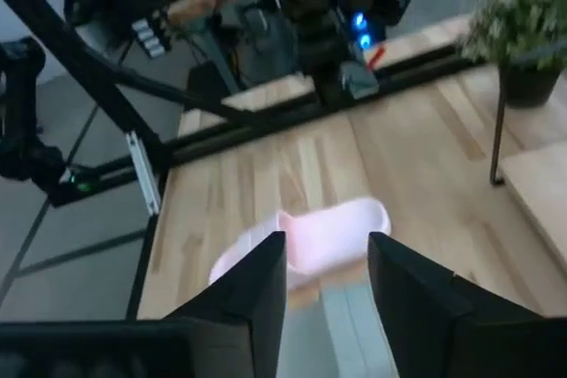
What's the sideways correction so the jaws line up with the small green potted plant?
Best guess: 24.2 centimetres right.
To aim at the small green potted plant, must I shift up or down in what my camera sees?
Up in the wrist-cam view.
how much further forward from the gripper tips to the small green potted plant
The small green potted plant is 34.3 centimetres ahead.
